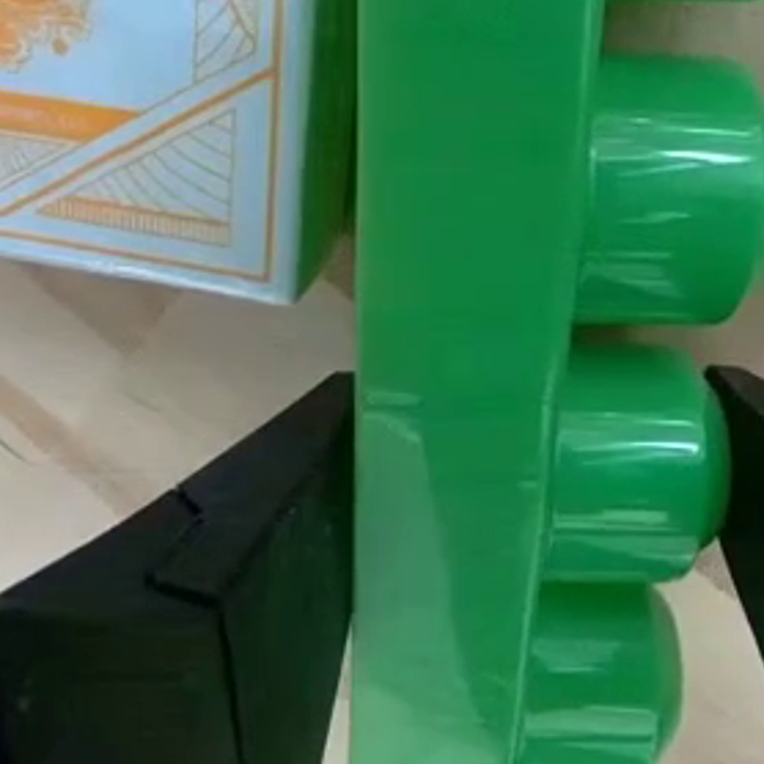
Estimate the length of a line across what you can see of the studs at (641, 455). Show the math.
Actual size ≈ 2.3 cm
Endpoints: (630, 582), (652, 346)
Size in the image = √((652 - 630)² + (582 - 346)²) = 237 px
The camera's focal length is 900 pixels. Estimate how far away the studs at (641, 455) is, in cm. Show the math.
Depth = focal length × actual size / size in the image = 900 × 2.3 / 237 = 8.7 cm
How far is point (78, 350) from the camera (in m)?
0.12
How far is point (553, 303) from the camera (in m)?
0.07
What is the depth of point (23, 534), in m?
0.14
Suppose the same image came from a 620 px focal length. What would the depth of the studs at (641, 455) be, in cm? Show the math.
Depth = focal length × actual size / size in the image = 620 × 2.3 / 237 = 6.0 cm
